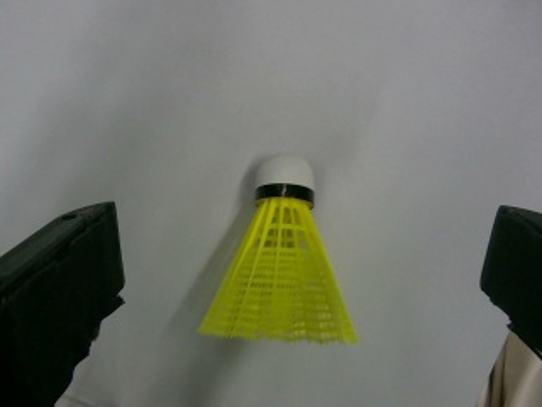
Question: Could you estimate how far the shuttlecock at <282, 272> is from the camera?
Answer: approx. 146 mm

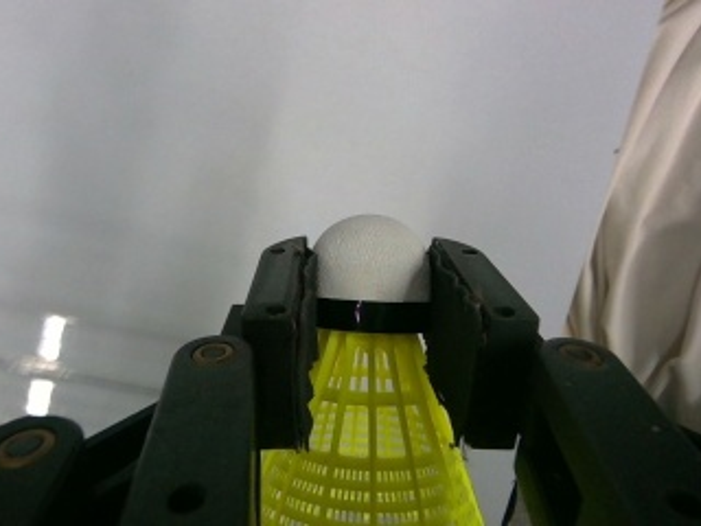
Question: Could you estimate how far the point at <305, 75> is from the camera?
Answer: approx. 238 mm

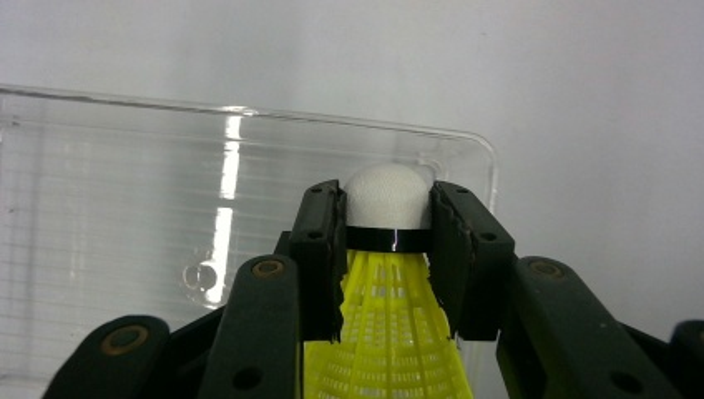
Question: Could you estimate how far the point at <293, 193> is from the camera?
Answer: approx. 192 mm

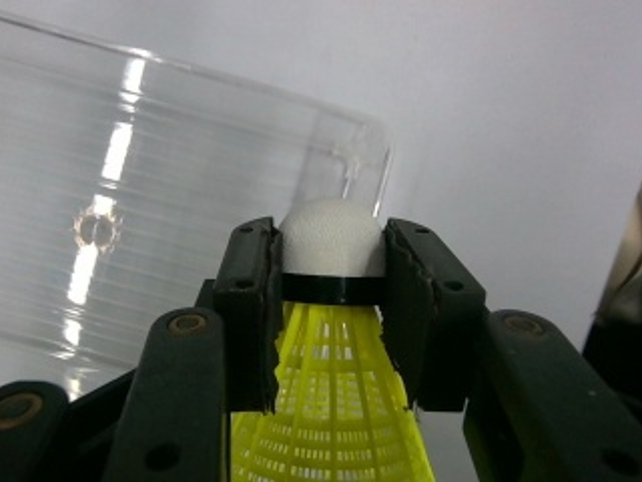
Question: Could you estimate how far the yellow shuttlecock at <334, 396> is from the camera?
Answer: approx. 96 mm

